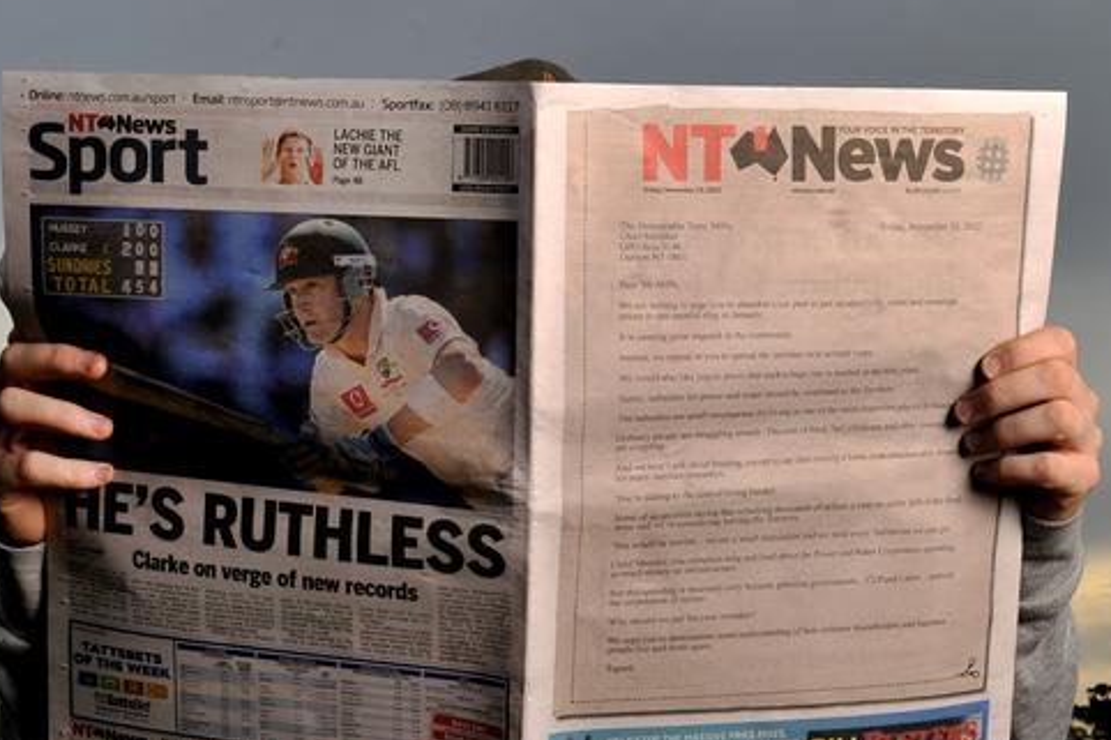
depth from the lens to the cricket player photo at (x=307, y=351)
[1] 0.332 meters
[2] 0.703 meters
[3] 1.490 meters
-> 3
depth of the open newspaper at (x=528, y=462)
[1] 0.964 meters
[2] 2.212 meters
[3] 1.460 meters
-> 3
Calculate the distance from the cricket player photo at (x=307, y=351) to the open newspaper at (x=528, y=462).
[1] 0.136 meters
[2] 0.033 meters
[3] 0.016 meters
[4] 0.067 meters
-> 1
